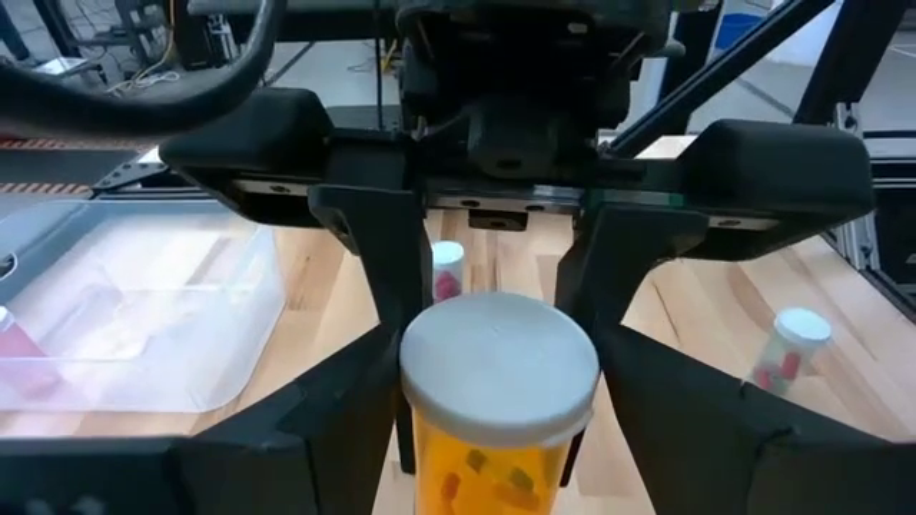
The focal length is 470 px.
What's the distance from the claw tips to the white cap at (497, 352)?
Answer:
approx. 6 mm
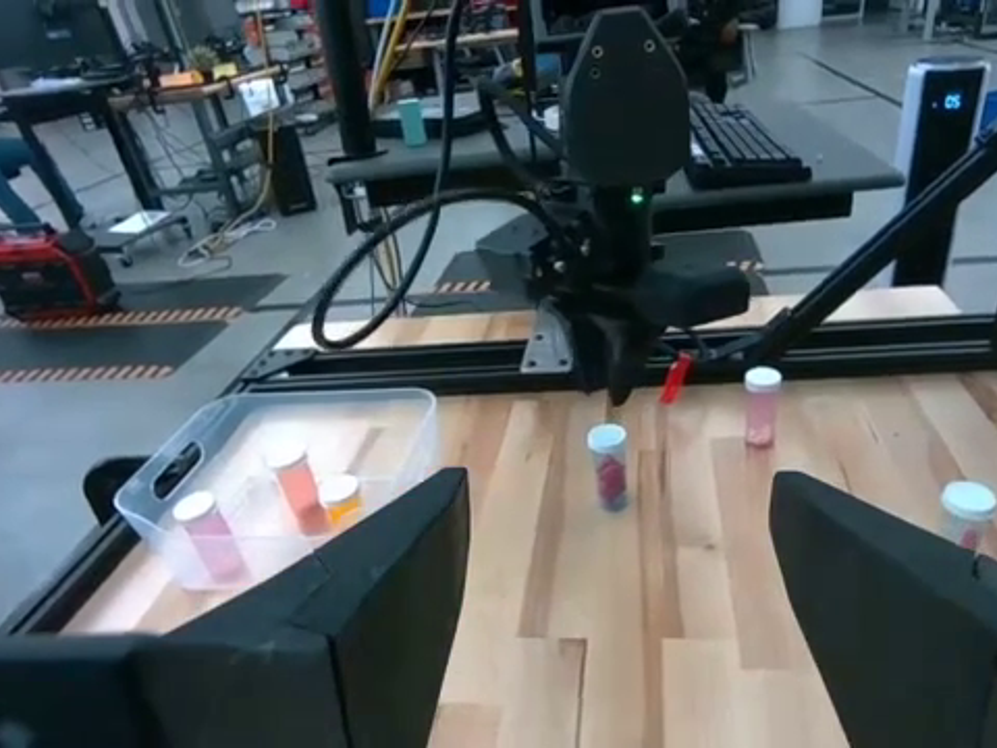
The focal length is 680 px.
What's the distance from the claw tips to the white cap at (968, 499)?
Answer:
approx. 351 mm
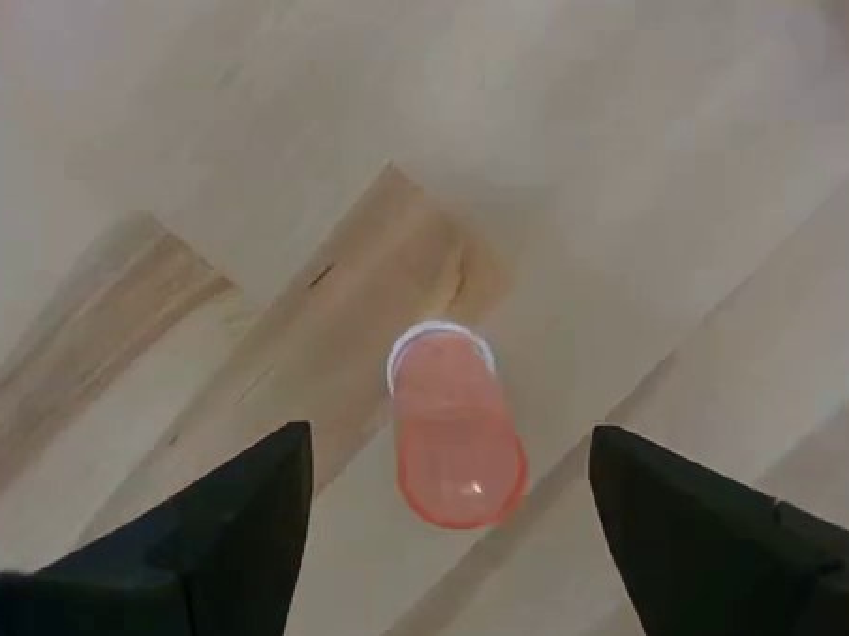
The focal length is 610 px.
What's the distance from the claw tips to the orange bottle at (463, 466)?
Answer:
approx. 9 mm
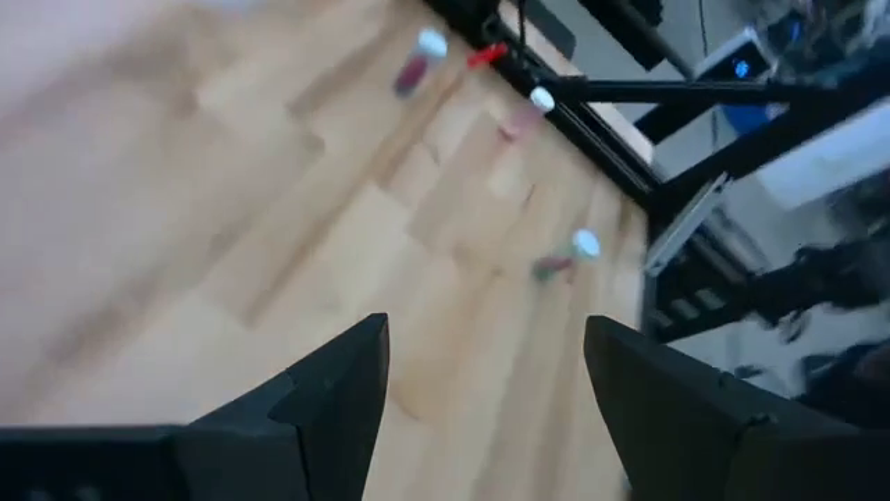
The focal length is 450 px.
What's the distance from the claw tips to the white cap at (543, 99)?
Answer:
approx. 405 mm
